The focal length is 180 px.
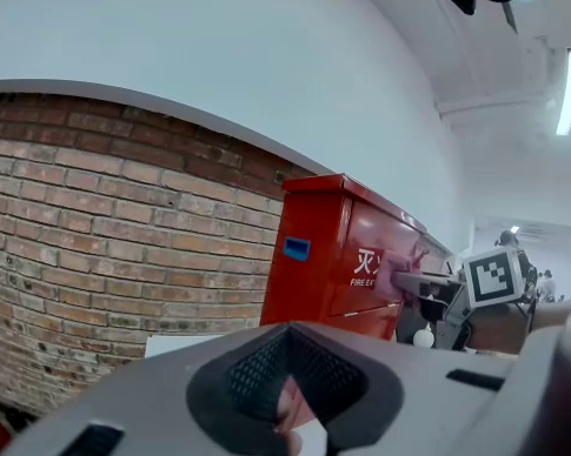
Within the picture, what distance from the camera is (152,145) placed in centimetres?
43.3

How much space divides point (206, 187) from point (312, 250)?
0.417m

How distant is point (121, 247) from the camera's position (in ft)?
1.352

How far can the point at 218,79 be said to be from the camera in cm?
38.0

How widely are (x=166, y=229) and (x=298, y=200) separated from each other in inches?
16.11

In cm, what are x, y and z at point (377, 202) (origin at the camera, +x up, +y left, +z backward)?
(4.4, -15.6, -28.2)

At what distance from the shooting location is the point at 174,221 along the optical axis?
49.2cm

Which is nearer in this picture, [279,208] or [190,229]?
[190,229]

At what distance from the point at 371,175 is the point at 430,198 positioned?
3.141 ft

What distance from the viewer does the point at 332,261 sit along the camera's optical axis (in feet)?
0.838

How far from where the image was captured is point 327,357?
0.071 meters

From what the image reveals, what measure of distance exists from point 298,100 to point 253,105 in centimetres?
16.5

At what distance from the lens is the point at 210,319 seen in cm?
56.6

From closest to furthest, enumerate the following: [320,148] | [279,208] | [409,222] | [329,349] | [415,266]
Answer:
[329,349], [415,266], [409,222], [320,148], [279,208]

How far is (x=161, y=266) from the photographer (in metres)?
0.478

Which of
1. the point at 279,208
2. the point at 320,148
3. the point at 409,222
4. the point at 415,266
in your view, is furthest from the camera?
the point at 279,208

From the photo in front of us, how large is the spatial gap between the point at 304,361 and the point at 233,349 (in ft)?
0.138

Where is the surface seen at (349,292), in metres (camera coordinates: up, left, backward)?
(-0.108, -0.108, -0.280)

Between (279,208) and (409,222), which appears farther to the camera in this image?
(279,208)

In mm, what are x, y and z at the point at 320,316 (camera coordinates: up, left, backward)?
(-137, -55, -254)

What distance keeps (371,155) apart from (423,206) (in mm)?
796

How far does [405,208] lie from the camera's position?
3.203 ft

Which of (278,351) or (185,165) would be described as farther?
(185,165)
